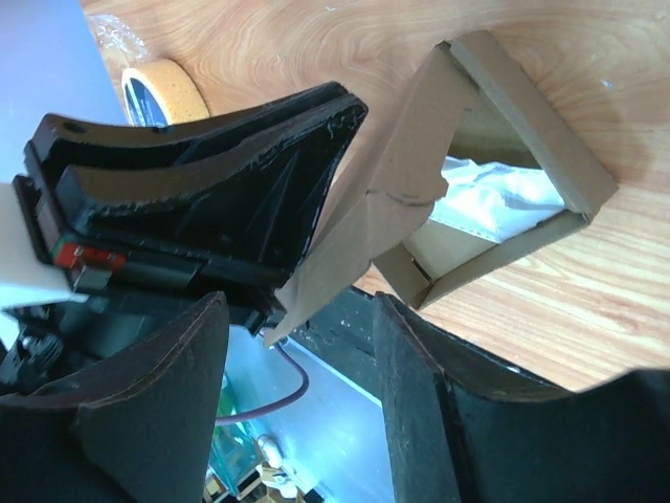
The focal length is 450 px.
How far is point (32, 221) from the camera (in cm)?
14.1
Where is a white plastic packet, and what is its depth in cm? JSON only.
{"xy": [503, 198], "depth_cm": 20.6}
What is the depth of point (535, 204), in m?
0.195
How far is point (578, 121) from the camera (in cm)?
17.3
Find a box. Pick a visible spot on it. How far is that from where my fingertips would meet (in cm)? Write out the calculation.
Where the fingertips would meet: at (282, 303), depth ≈ 14.9 cm
Box: at (380, 188), depth ≈ 14.0 cm
Forward = object depth - fingertip depth = 14.0 - 14.9 = -0.9 cm
Right of the fingertips ≈ 3.1 cm
Down from the fingertips ≈ -3.7 cm
Total distance = sqrt(forward^2 + right^2 + down^2) = sqrt((-0.9)^2 + 3.1^2 + (-3.7)^2) = 4.9 cm
